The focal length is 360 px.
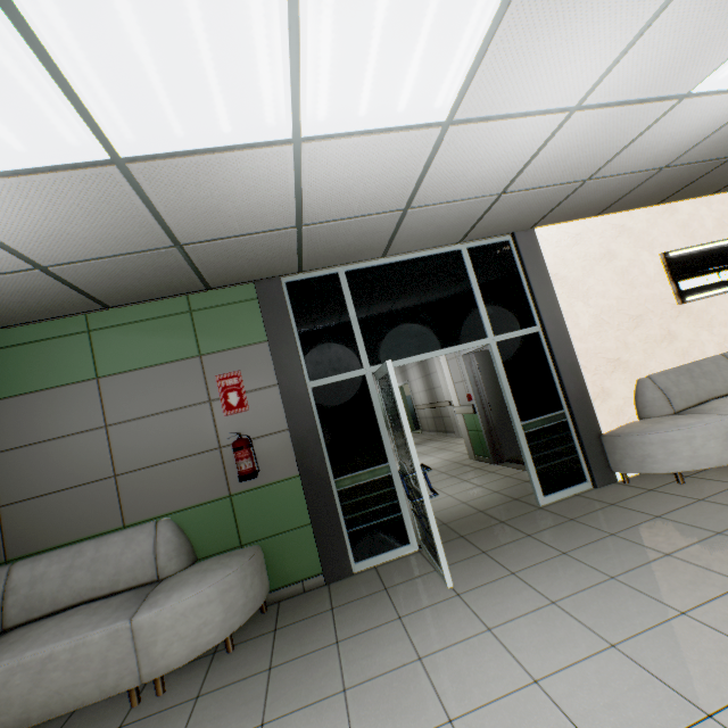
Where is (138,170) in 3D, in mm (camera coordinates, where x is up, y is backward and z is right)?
(1123, -2107, -1307)

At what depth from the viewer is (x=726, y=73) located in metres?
2.64

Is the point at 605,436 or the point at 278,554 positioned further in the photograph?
the point at 605,436

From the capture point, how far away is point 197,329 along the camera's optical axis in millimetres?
3920

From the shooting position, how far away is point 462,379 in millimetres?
7152

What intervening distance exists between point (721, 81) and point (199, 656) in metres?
6.08

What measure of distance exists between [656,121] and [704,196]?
3.34m

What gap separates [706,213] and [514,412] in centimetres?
429

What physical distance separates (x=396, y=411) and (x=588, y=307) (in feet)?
10.2

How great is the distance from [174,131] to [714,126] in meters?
4.58

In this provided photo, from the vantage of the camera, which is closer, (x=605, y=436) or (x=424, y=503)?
(x=424, y=503)

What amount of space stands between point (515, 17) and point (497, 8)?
5.4 inches

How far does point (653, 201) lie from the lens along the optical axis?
4914 millimetres

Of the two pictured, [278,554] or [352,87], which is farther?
[278,554]

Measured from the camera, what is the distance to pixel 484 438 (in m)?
6.86

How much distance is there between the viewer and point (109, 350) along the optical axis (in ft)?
12.3

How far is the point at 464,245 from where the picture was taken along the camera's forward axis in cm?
461

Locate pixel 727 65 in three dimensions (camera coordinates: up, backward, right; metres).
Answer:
(2.10, -2.56, 2.56)

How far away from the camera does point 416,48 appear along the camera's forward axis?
1.82m

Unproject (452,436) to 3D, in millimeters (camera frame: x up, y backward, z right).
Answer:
(-2271, -11445, 2772)

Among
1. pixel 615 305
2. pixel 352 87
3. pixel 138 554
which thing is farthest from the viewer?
pixel 615 305

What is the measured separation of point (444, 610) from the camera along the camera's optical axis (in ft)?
9.06

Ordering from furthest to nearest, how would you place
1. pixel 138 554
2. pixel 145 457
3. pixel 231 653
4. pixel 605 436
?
1. pixel 605 436
2. pixel 145 457
3. pixel 138 554
4. pixel 231 653
